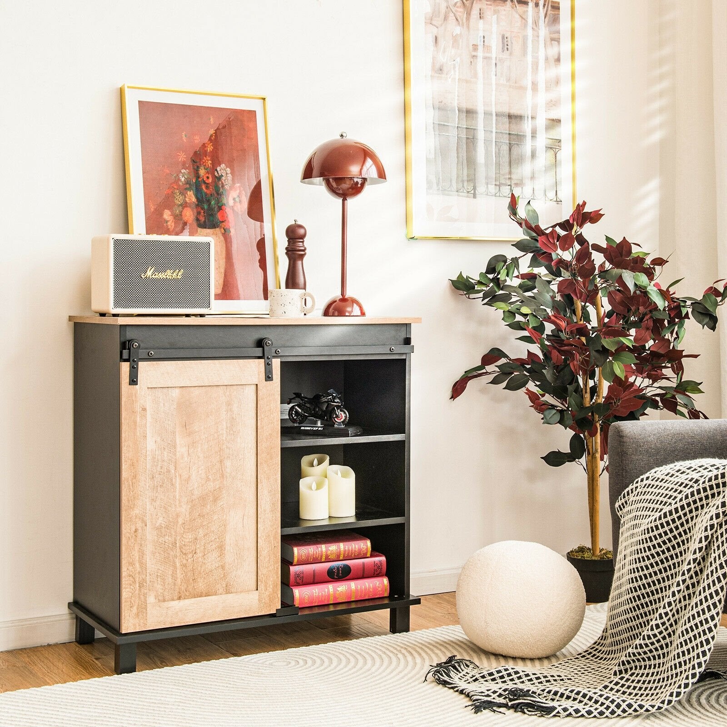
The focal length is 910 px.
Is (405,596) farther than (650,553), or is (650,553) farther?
(405,596)

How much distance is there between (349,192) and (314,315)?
1.33 ft

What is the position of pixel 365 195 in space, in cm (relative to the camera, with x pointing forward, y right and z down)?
(294, 1, -54)

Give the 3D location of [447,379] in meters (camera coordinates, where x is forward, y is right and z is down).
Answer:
(3.09, 0.29, 0.05)

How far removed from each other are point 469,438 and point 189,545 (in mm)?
1174

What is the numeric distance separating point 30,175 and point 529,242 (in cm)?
152

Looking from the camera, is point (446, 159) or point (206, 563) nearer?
point (206, 563)

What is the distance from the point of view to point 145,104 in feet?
8.52

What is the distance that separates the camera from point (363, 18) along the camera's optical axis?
9.58ft

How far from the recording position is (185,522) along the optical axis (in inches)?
90.4

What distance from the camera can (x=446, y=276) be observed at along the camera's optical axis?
3.08 metres

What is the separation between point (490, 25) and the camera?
311cm

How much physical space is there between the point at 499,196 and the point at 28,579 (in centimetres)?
193

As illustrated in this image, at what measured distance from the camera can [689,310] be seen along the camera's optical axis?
293cm

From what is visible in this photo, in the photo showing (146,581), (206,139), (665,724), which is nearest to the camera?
(665,724)

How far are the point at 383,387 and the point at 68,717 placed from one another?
1233 mm

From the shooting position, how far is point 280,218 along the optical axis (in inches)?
110

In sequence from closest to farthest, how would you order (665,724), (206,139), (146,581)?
(665,724)
(146,581)
(206,139)

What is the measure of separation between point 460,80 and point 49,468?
1800mm

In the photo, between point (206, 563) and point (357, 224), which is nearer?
point (206, 563)

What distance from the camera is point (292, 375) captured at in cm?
282

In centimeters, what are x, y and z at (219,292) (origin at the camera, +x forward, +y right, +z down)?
(267, -42, -21)

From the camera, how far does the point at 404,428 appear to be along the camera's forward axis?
8.61ft
